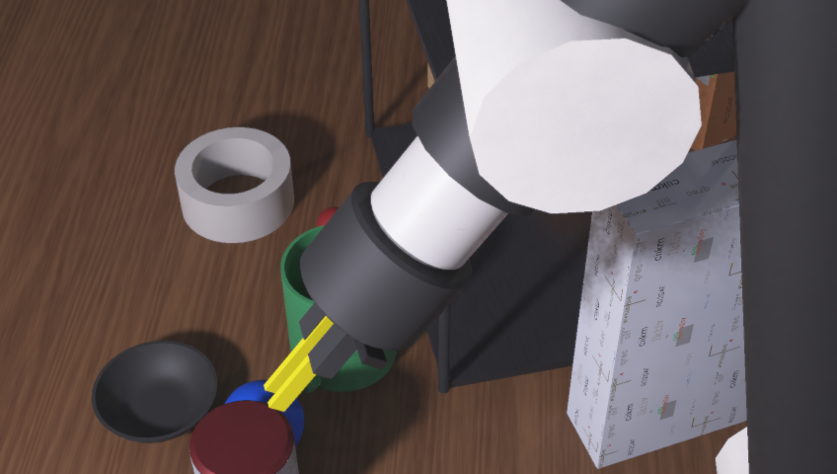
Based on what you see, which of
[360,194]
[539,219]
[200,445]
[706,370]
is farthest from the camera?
[539,219]

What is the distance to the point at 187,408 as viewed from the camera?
1.070m

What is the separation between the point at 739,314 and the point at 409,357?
296 millimetres

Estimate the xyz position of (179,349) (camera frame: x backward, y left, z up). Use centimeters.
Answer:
(-108.6, 20.0, -9.4)

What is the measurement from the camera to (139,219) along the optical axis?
1227mm

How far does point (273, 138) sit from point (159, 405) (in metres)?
0.292

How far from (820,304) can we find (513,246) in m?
0.556

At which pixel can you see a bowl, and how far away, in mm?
(154, 391), 1083 mm

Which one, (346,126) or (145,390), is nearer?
(145,390)

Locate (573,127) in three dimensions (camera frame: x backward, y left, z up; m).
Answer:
(-0.572, -0.068, 0.048)

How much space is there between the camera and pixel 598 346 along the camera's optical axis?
3.135 ft

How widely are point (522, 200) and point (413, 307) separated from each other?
8.5 cm

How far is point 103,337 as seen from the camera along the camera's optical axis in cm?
112.9

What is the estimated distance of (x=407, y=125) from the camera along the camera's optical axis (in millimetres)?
1305

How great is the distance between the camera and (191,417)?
3.481 ft

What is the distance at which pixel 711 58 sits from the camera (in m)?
0.895

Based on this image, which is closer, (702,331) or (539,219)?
(702,331)

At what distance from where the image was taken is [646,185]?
23.70 inches
